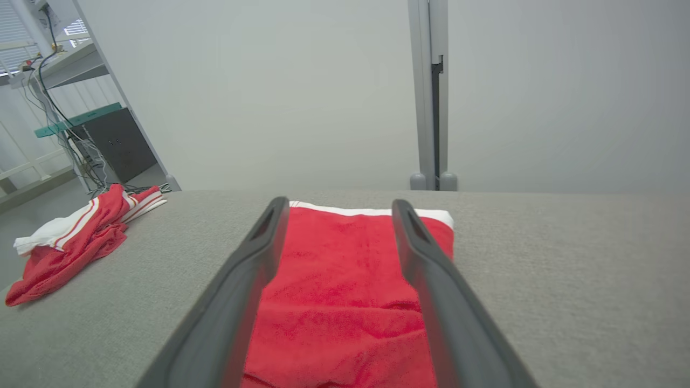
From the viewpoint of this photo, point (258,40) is 604mm away.
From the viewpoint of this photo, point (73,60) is 1104mm away.
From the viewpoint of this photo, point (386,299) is 158mm away.
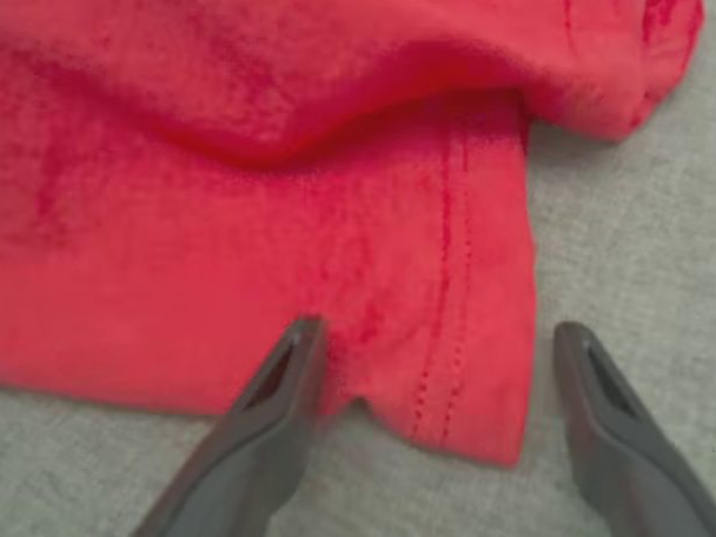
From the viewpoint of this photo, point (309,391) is 91mm away.
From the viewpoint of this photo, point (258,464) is 78mm away.
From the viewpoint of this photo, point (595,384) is 83mm away.
